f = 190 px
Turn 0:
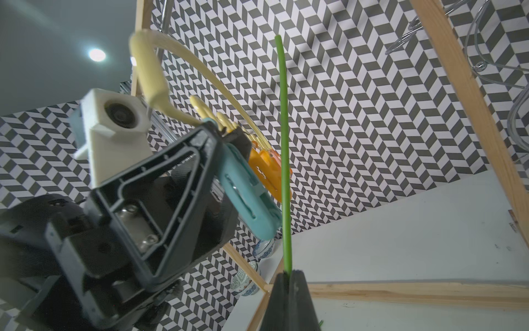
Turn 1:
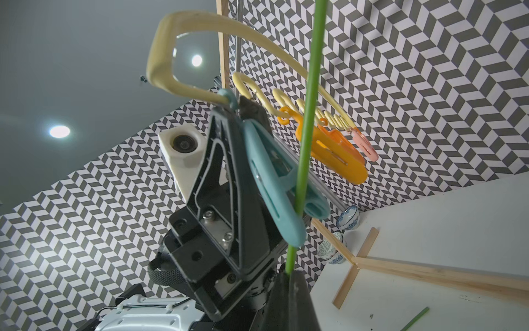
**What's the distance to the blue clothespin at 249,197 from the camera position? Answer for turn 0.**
9.8 cm

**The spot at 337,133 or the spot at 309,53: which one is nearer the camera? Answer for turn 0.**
The spot at 309,53

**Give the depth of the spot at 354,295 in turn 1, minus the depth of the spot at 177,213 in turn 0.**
39.2 cm

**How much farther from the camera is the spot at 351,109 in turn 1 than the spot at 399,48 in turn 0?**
19.9 cm

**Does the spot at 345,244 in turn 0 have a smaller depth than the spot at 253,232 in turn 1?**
No

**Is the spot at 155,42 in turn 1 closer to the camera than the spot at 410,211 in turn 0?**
Yes

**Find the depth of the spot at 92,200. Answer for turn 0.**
11.0 cm

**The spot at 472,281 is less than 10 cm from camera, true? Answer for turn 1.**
No

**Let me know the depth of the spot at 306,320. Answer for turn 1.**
5.9 cm

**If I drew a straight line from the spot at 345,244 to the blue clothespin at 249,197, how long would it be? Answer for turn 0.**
49.9 cm

